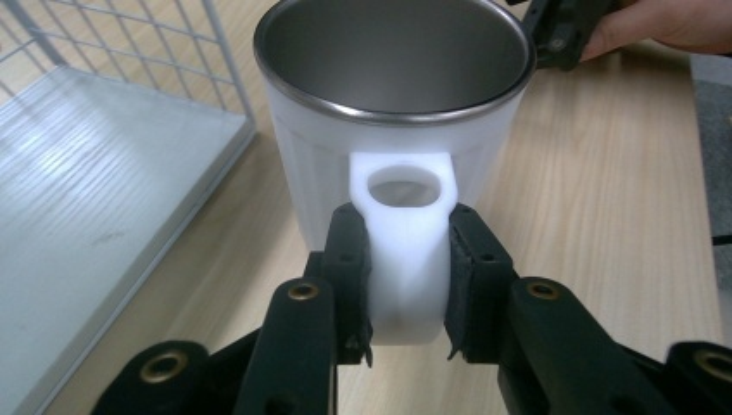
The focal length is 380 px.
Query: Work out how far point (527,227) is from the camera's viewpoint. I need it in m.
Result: about 0.199 meters
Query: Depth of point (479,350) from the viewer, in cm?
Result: about 8.1 centimeters
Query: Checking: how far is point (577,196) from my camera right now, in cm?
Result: about 20.8 centimeters
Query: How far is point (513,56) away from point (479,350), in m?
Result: about 0.095 meters
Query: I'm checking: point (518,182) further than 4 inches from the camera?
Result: yes
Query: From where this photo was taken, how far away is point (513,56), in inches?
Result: about 4.9 inches
